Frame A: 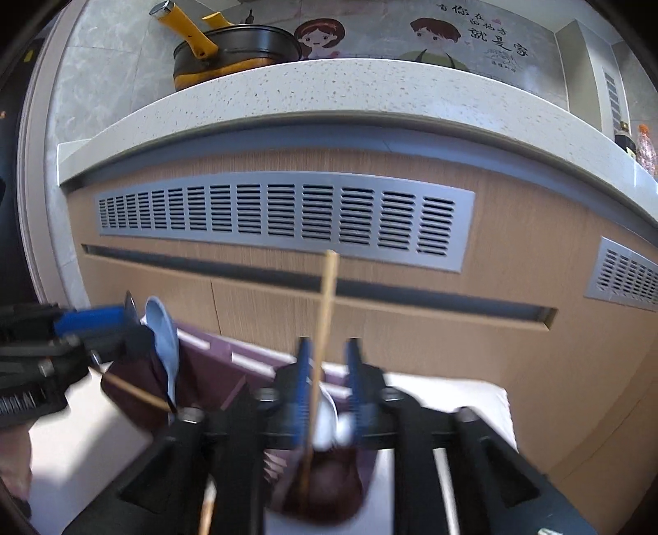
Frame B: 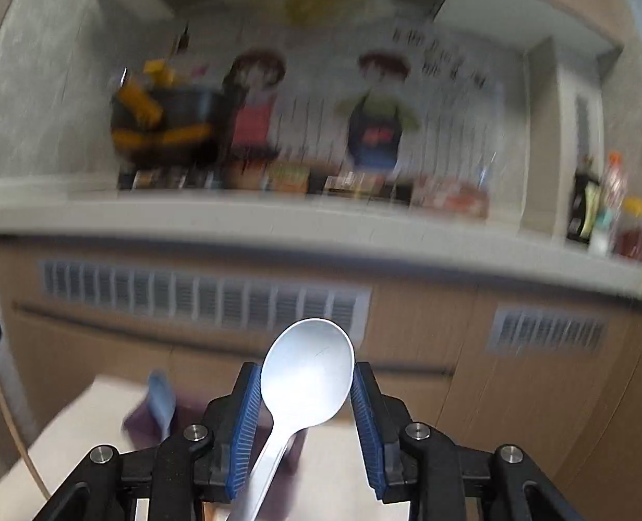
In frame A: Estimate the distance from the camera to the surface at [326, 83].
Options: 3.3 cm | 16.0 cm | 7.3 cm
16.0 cm
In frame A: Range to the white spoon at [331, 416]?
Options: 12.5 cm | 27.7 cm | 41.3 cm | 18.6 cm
12.5 cm
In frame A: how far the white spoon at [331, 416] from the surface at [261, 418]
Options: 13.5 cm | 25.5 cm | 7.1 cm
7.1 cm
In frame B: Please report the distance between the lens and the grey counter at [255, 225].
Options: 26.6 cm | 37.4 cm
37.4 cm
